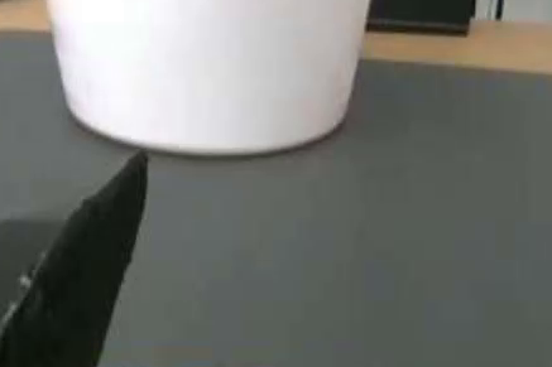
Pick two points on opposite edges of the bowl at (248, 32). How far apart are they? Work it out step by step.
True size: about 18.9 cm
Opposite edges: (52, 32), (364, 32)
Size in the image = 364 - 52 = 312 px
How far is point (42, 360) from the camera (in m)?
0.092
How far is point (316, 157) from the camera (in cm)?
38.5
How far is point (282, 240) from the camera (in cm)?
30.2
